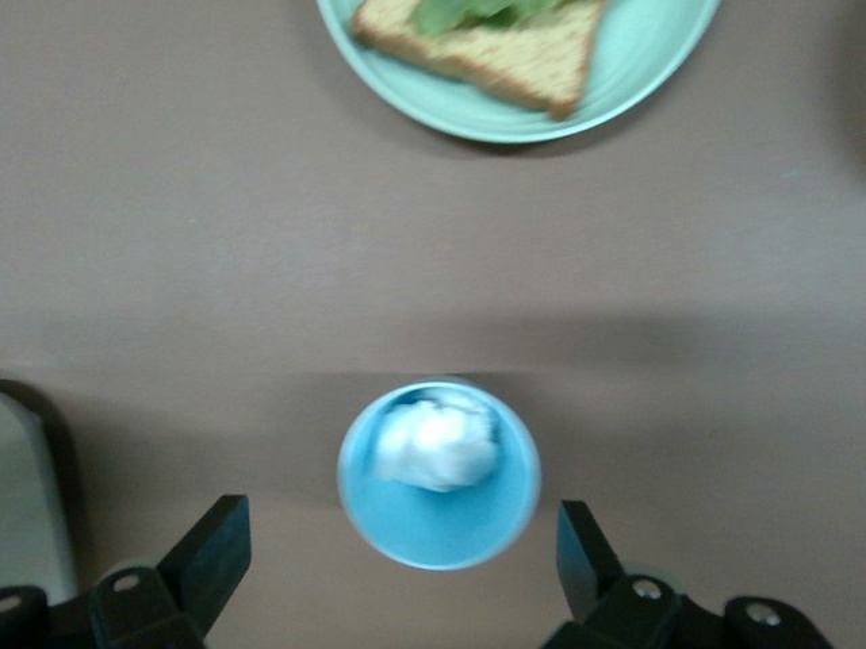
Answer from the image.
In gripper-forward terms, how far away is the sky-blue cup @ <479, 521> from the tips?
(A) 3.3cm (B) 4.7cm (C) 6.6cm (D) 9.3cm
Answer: (C)
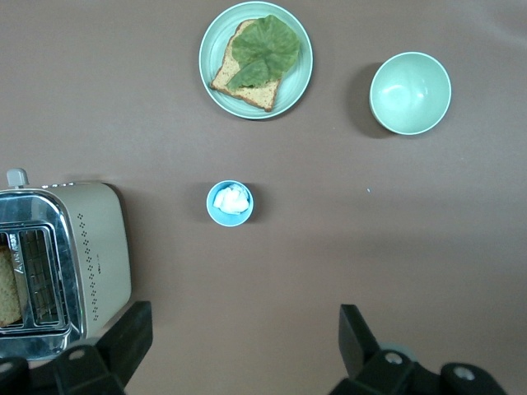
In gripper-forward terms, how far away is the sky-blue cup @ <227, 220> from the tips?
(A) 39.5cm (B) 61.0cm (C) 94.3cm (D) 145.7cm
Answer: (A)
